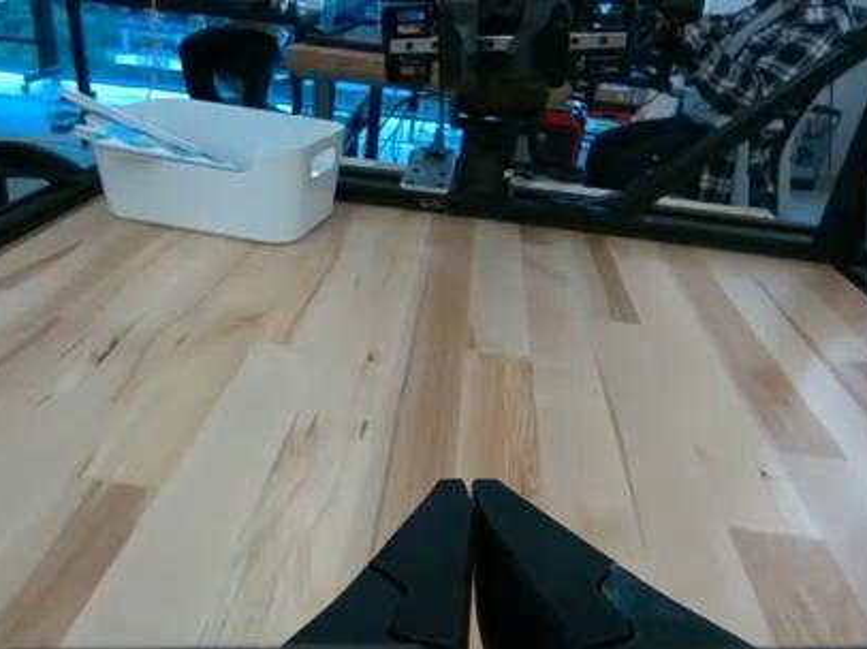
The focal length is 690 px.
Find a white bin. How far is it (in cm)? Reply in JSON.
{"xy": [259, 203], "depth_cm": 57.2}
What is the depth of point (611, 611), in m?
0.065
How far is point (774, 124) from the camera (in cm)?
65.6
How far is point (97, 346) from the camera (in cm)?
41.7
